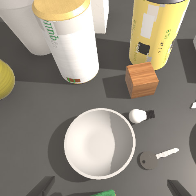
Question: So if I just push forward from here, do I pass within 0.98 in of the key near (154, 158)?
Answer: No.

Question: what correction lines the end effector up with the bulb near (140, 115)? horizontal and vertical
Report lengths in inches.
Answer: right: 1.5; up: 1.2

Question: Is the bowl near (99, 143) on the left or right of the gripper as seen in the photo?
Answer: left

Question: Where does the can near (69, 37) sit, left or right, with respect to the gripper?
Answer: left

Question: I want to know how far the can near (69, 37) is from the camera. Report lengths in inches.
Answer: 7.6

